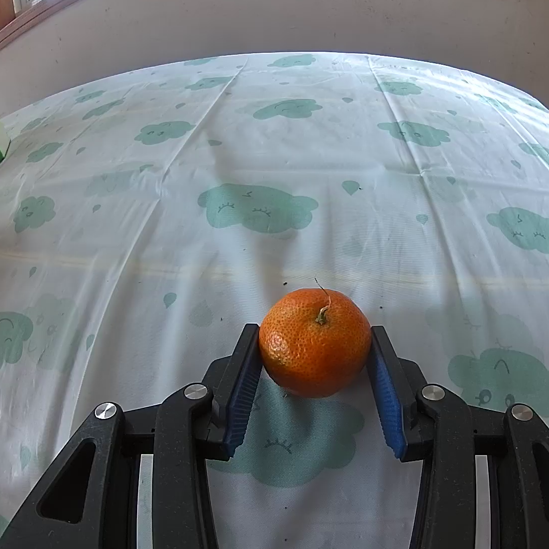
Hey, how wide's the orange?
0.039 m

